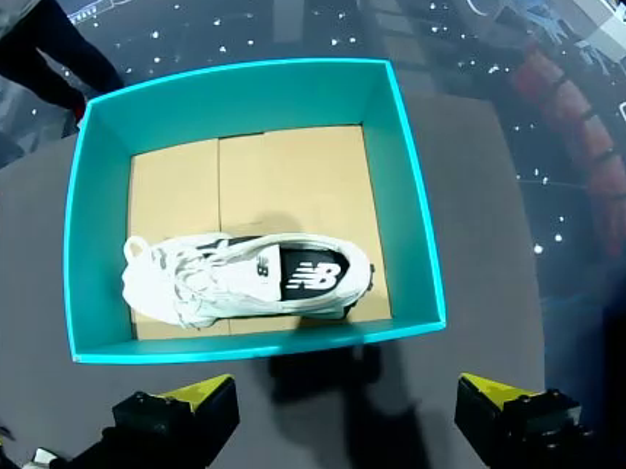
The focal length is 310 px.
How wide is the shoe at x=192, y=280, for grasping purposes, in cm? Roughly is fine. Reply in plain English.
Measured across, the shoe at x=192, y=280 comes to 7 cm.
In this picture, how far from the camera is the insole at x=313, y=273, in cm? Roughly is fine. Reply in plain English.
From the lens, the insole at x=313, y=273 is about 34 cm away.
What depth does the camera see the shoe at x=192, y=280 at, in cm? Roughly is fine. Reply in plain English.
From the viewpoint of this photo, the shoe at x=192, y=280 is 29 cm away.
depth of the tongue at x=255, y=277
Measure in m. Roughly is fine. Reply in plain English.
The tongue at x=255, y=277 lies at roughly 0.28 m from the camera.
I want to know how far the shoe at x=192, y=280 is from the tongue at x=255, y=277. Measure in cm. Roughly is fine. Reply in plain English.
The distance separating the shoe at x=192, y=280 and the tongue at x=255, y=277 is roughly 7 cm.
